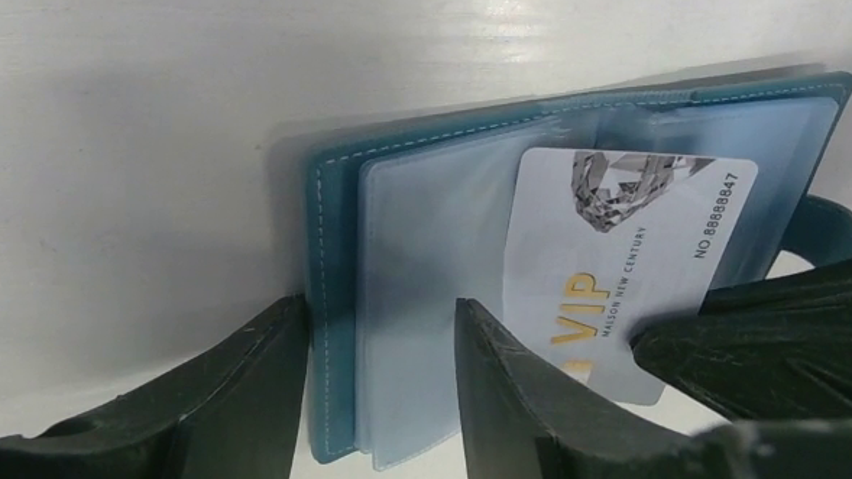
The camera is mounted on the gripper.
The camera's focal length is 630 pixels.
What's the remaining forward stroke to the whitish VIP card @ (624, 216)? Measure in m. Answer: 0.022 metres.
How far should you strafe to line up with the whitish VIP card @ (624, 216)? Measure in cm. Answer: 6.0 centimetres right.
